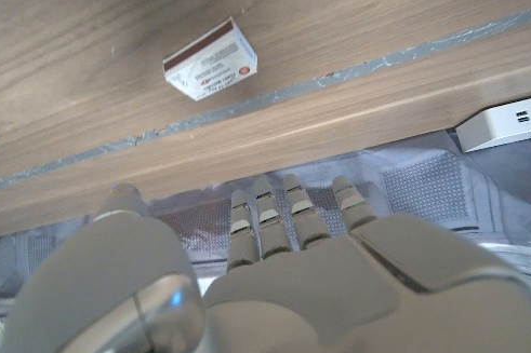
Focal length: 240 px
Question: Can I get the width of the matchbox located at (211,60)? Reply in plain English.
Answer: 3.7 centimeters

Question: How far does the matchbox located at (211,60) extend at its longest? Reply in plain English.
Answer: Around 5.7 centimeters, longest side.

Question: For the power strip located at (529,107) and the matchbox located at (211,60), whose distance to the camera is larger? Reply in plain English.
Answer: The power strip, it's more distant.

